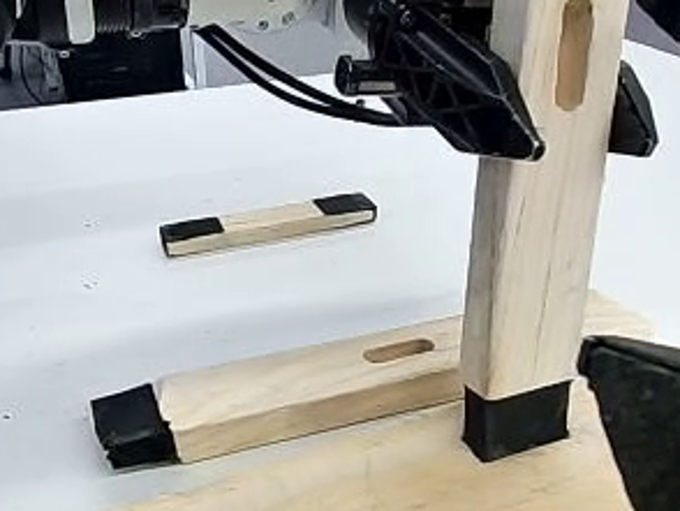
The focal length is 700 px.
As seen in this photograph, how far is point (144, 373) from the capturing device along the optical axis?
317mm

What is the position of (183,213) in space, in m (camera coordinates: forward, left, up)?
(0.466, 0.105, 0.028)

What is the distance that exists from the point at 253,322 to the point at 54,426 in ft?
0.37

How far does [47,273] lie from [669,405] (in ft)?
1.24

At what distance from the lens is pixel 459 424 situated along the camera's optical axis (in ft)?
0.87

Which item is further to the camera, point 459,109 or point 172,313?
point 172,313

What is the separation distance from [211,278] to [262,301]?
39 millimetres

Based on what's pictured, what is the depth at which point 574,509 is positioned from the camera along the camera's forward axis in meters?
0.23

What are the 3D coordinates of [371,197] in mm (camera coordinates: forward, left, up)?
(490, -20, 39)

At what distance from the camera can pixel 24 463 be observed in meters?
0.27

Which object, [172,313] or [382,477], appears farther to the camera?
[172,313]

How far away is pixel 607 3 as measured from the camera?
0.752ft

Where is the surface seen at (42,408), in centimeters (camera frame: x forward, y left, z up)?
(29.4, 13.1, -6.7)

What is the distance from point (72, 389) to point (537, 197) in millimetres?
212

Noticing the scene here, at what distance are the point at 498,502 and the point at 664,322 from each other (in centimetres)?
19.0

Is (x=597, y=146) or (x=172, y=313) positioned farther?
(x=172, y=313)

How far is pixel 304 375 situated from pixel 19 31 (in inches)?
7.31

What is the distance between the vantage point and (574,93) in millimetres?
235

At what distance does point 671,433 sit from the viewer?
79mm

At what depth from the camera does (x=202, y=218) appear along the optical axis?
0.43 metres

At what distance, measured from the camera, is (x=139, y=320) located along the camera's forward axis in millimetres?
357
